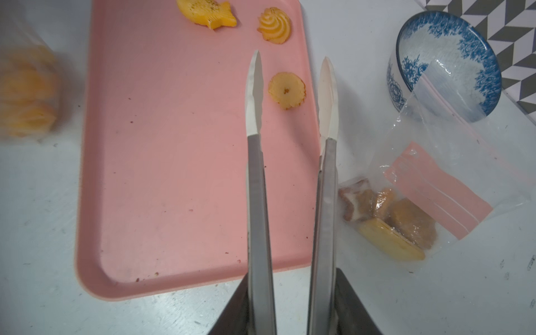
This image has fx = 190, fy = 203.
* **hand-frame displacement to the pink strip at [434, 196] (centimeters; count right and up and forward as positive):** (+12.8, +0.2, +7.3)
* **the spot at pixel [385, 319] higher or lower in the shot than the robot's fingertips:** lower
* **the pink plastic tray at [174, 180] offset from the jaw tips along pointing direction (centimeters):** 9.6
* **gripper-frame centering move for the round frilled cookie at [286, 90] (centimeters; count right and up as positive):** (+0.4, +7.3)
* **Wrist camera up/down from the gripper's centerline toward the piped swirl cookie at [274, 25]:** up
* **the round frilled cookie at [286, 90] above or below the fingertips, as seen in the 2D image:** above
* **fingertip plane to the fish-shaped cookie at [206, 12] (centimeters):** 20.1
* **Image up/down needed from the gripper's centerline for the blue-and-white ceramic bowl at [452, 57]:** up
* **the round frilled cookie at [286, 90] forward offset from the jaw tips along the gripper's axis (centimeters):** 17.1
